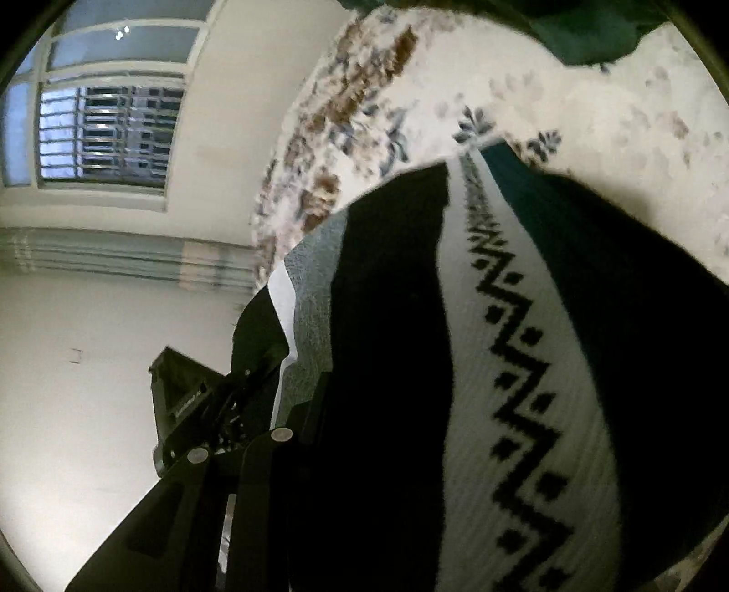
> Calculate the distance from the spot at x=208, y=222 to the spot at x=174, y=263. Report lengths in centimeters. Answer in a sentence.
Measured in 3D, the distance from the spot at x=208, y=222 to the spot at x=174, y=263 is 28.7 cm.
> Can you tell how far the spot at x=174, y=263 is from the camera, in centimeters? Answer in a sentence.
From where the picture was taken, the spot at x=174, y=263 is about 120.4 cm away.
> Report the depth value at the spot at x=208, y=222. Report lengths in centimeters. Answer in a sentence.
The spot at x=208, y=222 is at a depth of 118.4 cm.
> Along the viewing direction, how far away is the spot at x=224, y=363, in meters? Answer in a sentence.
The spot at x=224, y=363 appears at a camera distance of 1.437 m.
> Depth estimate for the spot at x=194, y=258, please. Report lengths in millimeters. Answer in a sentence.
The spot at x=194, y=258 lies at roughly 1235 mm from the camera.
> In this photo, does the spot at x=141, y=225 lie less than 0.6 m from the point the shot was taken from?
no
